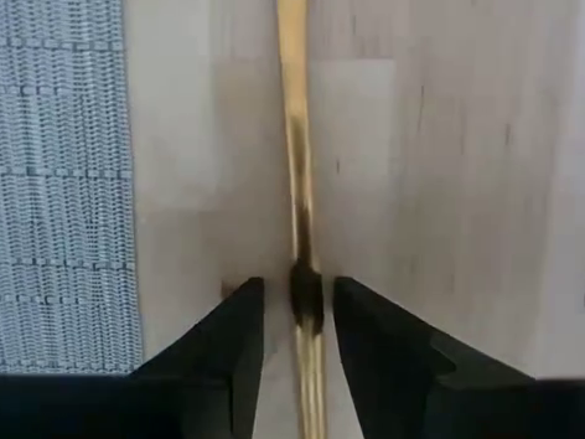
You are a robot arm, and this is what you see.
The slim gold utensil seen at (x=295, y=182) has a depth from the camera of 4 inches.
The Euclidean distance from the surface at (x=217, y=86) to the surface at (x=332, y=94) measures 1 inch.
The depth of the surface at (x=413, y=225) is 4 inches.
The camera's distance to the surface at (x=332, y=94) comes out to 4 inches.
